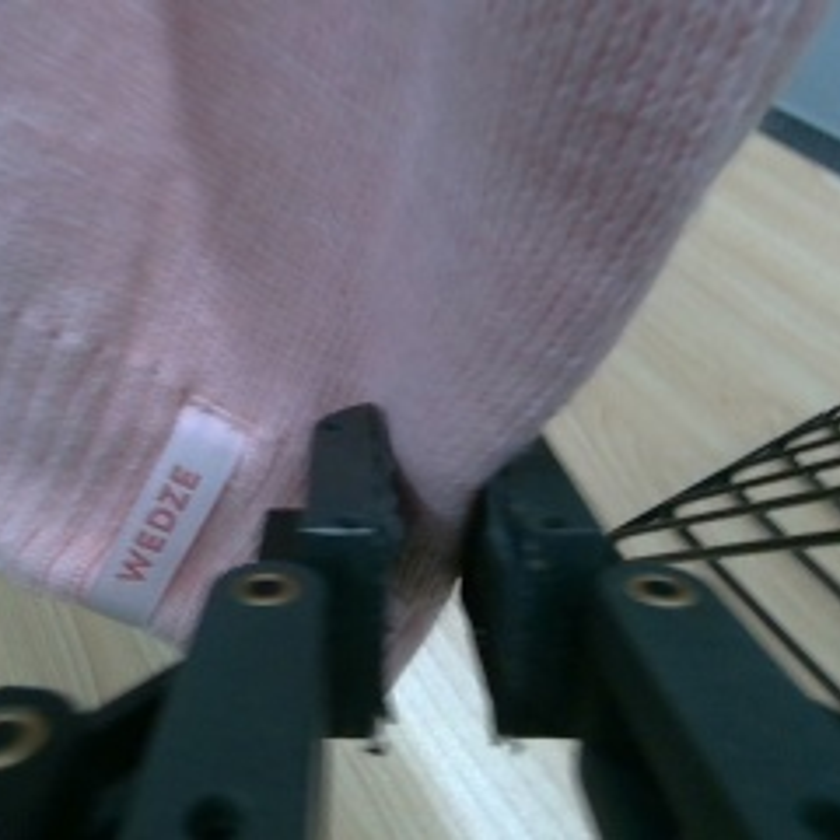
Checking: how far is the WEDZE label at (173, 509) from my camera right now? About 13.8 cm from the camera.
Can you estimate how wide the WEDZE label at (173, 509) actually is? About 1.2 cm across.
